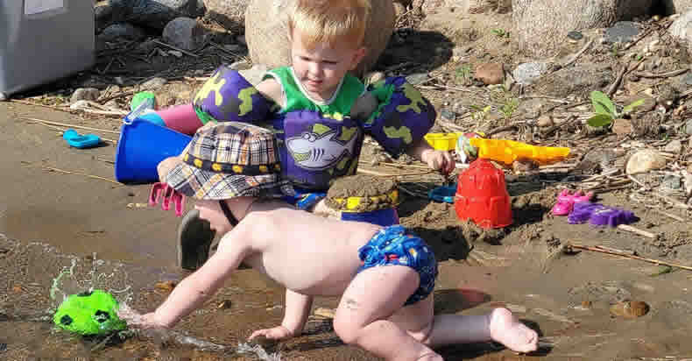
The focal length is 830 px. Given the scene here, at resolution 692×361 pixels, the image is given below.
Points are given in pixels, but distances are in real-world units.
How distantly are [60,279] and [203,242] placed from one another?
0.60 m

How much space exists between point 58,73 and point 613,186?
4.42m

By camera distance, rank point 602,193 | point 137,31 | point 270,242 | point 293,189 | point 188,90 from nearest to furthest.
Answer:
point 270,242
point 293,189
point 602,193
point 188,90
point 137,31

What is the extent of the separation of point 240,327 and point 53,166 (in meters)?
2.33

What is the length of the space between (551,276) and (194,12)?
540 centimetres

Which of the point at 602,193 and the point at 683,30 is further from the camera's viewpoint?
the point at 683,30

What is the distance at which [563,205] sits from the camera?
3785 mm

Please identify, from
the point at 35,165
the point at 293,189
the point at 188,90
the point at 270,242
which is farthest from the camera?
the point at 188,90

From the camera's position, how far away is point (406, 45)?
6727mm

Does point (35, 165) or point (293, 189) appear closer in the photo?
point (293, 189)

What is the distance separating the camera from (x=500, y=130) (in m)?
4.89

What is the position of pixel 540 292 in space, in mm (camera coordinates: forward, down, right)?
(3186, 428, 743)

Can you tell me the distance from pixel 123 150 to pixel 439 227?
143 centimetres

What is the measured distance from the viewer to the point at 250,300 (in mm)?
3246

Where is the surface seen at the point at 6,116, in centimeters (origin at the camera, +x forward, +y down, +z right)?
(574, -44, -234)

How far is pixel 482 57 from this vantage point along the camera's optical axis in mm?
6145

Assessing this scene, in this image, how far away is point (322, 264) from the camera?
2.59m

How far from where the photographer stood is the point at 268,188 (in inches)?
111

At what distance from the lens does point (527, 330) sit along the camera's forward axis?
2.72m

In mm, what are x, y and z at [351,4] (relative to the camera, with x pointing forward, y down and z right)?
(3080, -650, 21)

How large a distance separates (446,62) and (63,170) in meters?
2.94

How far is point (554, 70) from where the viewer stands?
5.58 m

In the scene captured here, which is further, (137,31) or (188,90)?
(137,31)
